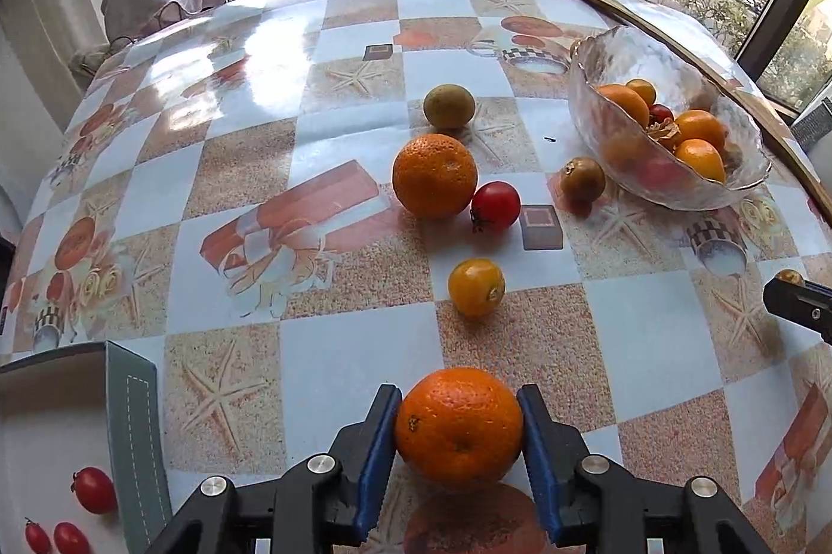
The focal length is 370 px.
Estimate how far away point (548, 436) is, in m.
0.090
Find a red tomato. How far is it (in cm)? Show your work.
Pixel: (496, 205)
Endpoints: (495, 181), (496, 230)
Apparent size = sqrt((496 - 495)**2 + (230 - 181)**2) = 49 px
Real size ~ 2.1 cm
Depth = focal length * real size / apparent size = 370 * 2.1 / 49 = 15.9 cm
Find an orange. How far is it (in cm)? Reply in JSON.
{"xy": [460, 420], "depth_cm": 9.4}
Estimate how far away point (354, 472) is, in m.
0.074
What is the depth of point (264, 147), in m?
0.174
